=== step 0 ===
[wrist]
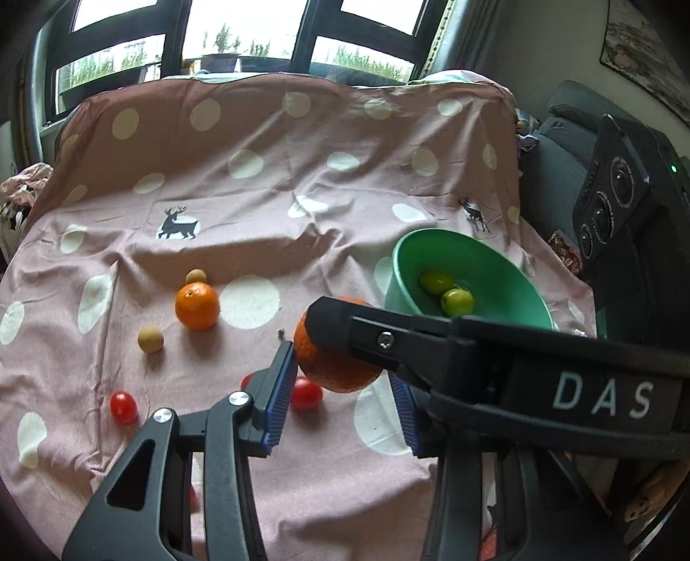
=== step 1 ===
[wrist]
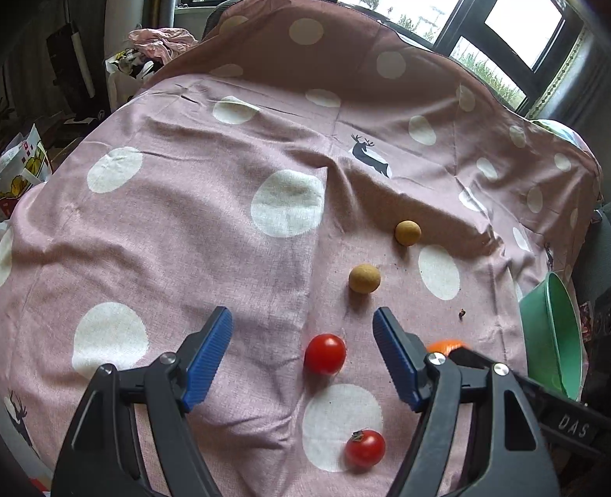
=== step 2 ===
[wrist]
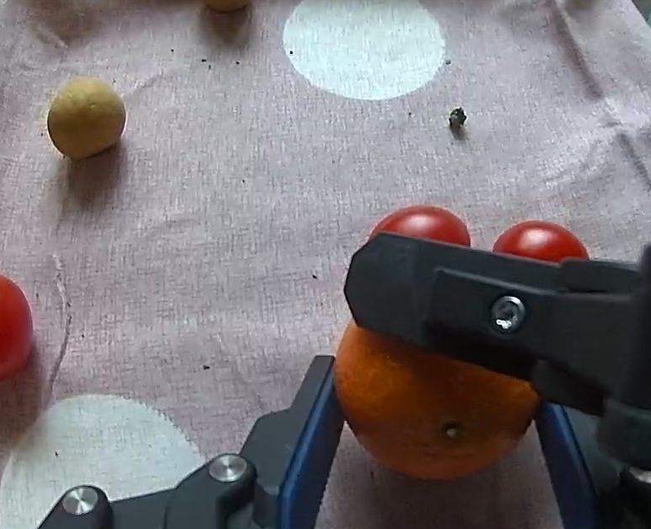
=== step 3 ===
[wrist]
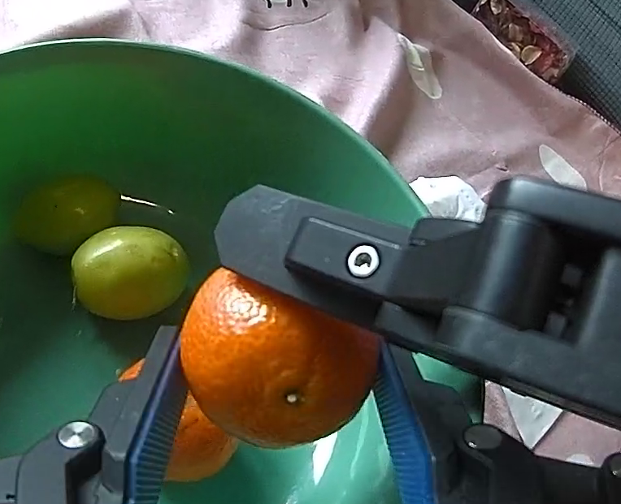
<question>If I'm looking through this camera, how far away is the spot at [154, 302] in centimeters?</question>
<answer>17.6 centimeters from the camera.</answer>
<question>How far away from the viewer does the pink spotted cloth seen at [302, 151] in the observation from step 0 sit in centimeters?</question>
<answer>Depth: 47.4 centimeters.</answer>
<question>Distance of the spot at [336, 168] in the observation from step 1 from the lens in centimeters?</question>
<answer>It's about 21.8 centimeters away.</answer>
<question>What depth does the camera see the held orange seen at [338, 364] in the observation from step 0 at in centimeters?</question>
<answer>Looks like 9.7 centimeters.</answer>
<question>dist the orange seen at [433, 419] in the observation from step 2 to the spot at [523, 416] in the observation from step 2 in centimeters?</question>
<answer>The distance is about 1.8 centimeters.</answer>
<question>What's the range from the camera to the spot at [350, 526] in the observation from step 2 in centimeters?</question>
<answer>About 12.3 centimeters from the camera.</answer>
